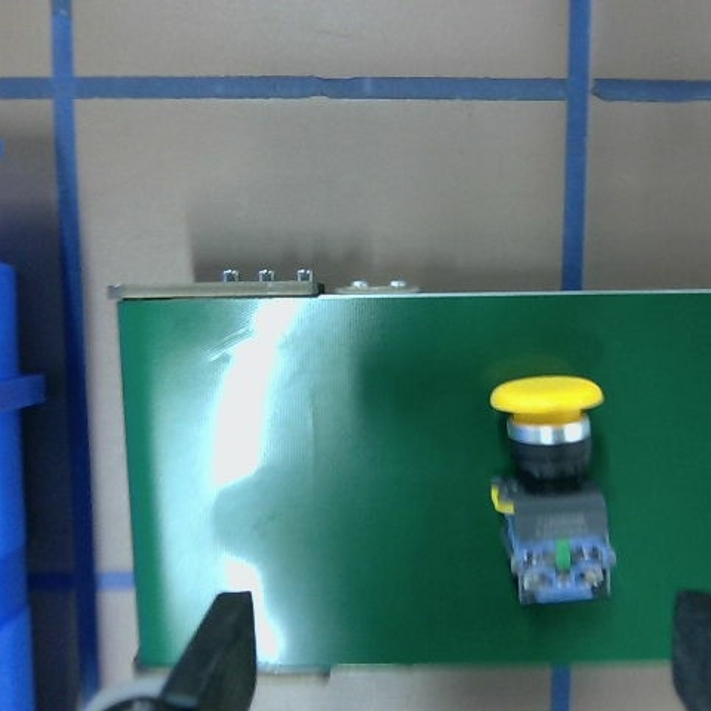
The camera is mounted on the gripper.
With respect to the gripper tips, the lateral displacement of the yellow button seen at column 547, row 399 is 3.6 cm to the right.
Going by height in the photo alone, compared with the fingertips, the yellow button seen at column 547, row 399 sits higher.
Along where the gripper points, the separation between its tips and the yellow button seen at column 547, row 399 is 10.2 cm.
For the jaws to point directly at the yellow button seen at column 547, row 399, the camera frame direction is up.
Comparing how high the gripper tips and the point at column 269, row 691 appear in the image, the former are higher.
